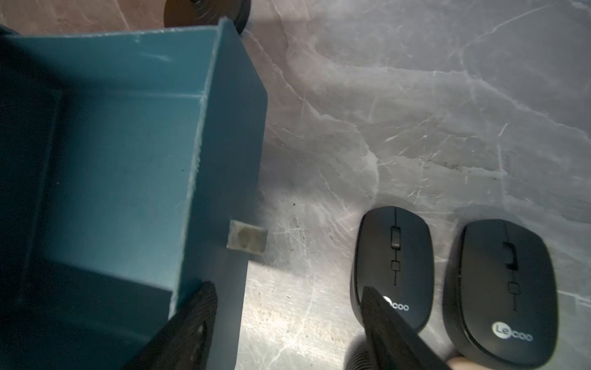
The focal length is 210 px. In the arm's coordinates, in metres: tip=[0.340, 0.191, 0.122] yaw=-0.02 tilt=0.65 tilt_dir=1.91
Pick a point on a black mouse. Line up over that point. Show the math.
Black mouse: pixel (392, 265)
Spot straight below the gripper: (319, 253)
Offset right in the image: about 0.059 m
Offset up in the image: about -0.001 m
Image right, in the arm's axes = (cos(yaw), sin(yaw)) = (cos(-0.02), sin(-0.02)) = (1.000, -0.020)
Image up, in the arm's axes = (-sin(yaw), cos(yaw)) = (0.020, 1.000)
Move = offset right * image right + offset up * image up = 0.059 * (1.000, -0.020) + (-0.001) * (0.020, 1.000) = (0.059, -0.002) m
Goal = tip + move = (0.340, 0.191) + (0.059, -0.002) = (0.399, 0.189) m
Length of the move = sqrt(0.059^2 + (-0.002)^2) = 0.059 m
Lined up already (within 0.02 m)? 0.059 >= 0.02, so no
